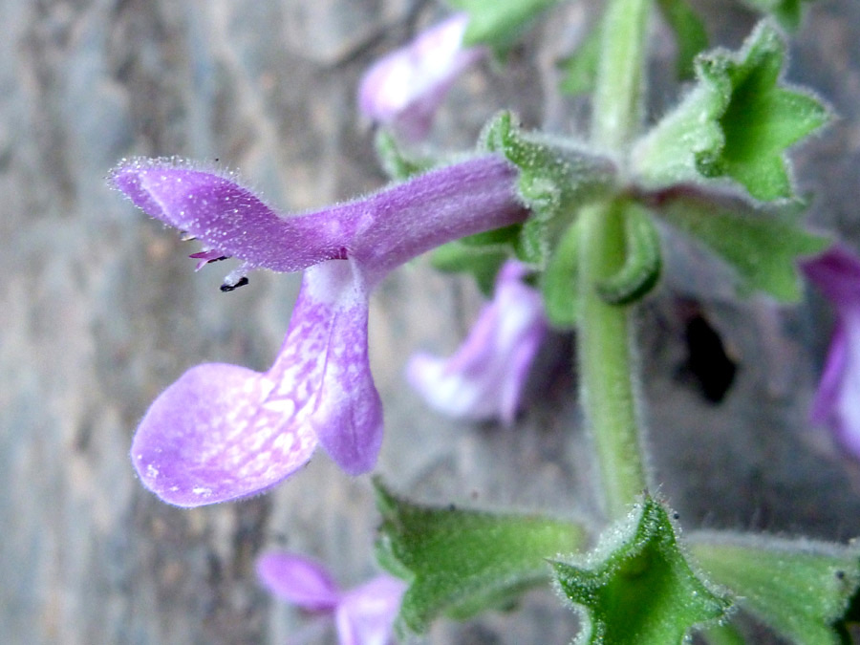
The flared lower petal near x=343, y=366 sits 4.5 cm from the camera.
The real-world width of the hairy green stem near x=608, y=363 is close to 0.2 cm.
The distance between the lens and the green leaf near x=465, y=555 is 5.4 cm.
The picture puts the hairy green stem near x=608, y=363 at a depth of 5.7 cm.
